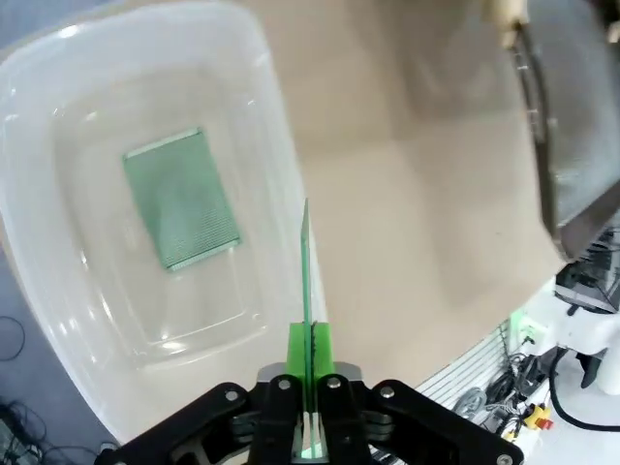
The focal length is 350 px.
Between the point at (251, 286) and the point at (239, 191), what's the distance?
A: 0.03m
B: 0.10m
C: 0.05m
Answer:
B
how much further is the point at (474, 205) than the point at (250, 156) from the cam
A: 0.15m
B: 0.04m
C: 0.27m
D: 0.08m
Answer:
A
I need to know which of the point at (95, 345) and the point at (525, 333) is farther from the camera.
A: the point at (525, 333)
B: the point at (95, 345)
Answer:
A
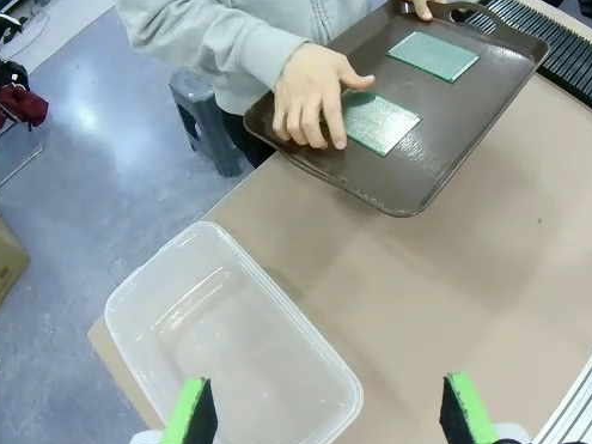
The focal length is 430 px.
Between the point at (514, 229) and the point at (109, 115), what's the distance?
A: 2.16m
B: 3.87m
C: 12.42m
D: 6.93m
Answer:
A
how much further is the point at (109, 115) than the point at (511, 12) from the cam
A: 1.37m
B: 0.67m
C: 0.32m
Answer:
A
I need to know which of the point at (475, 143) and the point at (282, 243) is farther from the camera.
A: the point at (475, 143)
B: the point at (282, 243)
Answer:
B
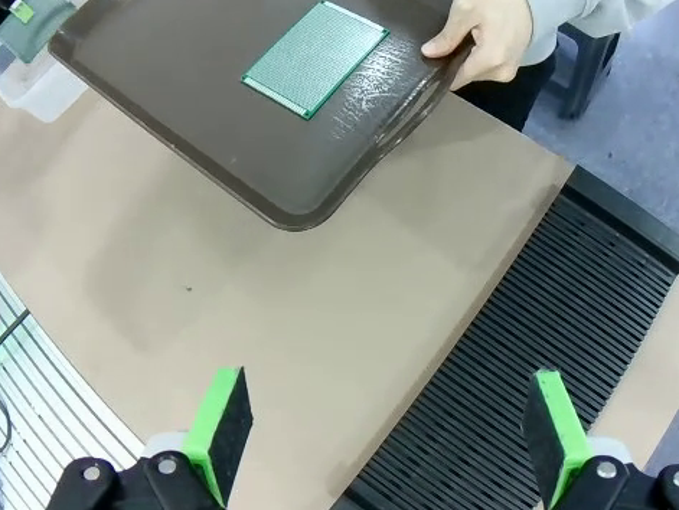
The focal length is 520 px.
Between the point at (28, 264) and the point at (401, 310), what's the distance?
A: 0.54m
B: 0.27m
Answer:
A
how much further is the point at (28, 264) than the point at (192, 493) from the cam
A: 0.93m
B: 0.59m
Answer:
B
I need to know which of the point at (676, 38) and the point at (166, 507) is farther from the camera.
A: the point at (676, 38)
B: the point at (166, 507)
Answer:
A
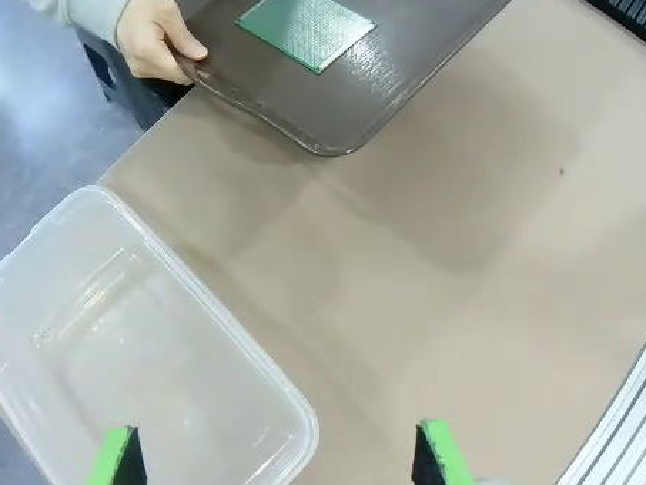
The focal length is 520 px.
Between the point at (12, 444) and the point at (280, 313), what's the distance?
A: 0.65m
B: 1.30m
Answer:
B
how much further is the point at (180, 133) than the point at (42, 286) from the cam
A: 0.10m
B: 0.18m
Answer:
A
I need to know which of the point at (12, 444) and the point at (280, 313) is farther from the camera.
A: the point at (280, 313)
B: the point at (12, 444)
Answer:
B
